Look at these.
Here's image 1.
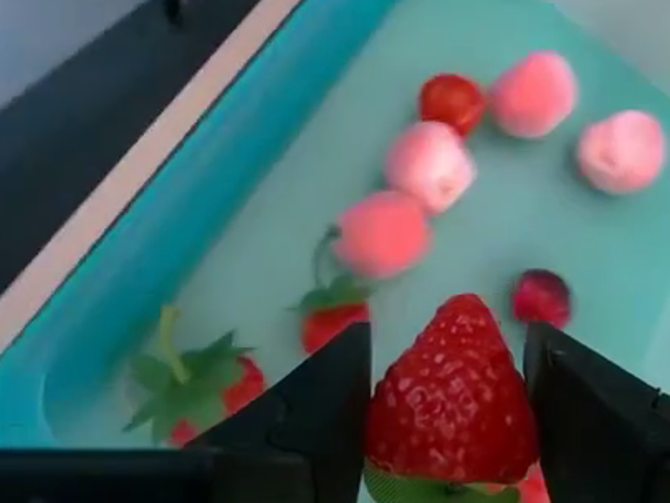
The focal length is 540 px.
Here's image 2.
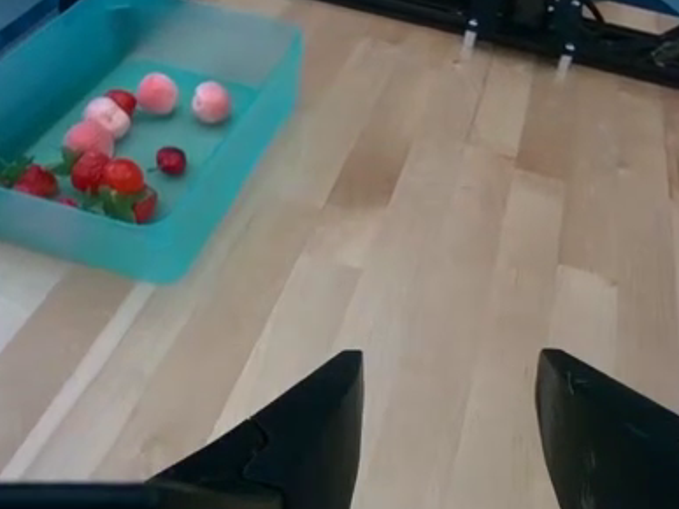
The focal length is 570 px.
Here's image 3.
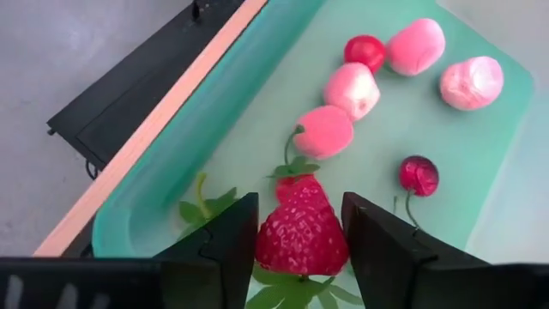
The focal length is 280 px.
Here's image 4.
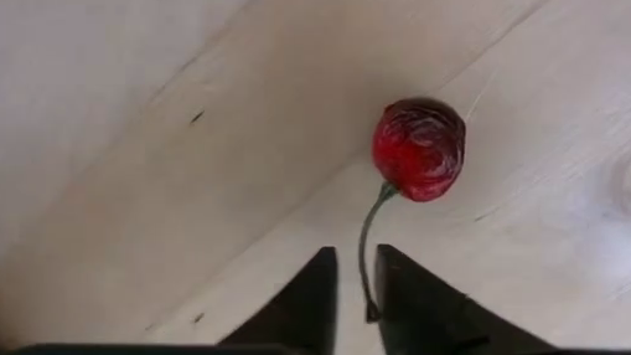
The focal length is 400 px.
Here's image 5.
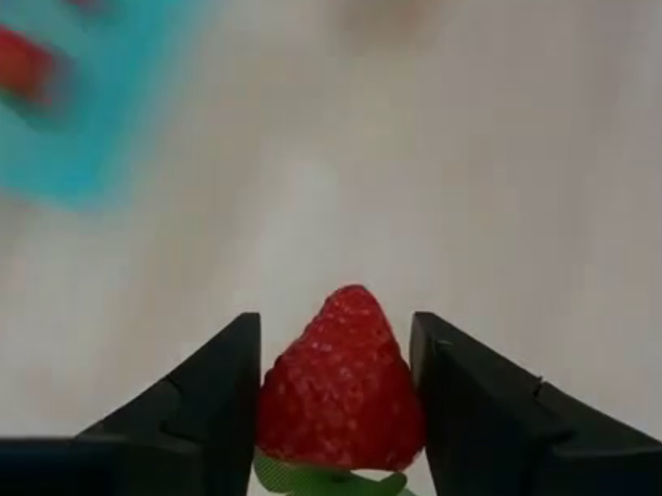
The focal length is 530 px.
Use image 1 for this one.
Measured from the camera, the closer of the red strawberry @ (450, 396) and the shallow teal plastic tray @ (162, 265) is the red strawberry.
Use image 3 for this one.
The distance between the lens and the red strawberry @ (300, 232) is 8.9 centimetres.
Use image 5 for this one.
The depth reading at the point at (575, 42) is 24.3 centimetres.
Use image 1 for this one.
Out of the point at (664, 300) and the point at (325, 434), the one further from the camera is the point at (664, 300).
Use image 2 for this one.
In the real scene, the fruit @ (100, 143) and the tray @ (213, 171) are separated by 11.9 centimetres, point to point.
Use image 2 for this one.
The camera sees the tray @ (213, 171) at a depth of 40.1 centimetres.
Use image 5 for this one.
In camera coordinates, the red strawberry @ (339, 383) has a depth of 8.5 centimetres.
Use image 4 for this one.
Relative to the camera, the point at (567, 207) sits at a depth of 11.8 centimetres.
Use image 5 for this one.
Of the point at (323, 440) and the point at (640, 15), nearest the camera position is the point at (323, 440).
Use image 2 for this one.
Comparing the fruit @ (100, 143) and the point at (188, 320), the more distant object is the fruit @ (100, 143).
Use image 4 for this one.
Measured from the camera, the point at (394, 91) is 10.1 centimetres away.
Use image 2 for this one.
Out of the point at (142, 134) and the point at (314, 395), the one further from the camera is the point at (142, 134).
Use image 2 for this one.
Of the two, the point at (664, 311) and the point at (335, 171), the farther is the point at (335, 171).
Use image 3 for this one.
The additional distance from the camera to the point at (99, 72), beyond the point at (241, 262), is 90.0 centimetres.
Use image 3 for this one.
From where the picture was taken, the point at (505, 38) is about 20.2 centimetres away.
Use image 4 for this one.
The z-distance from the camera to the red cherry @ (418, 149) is 9.3 centimetres.
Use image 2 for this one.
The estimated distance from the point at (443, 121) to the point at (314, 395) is 48.0 centimetres.
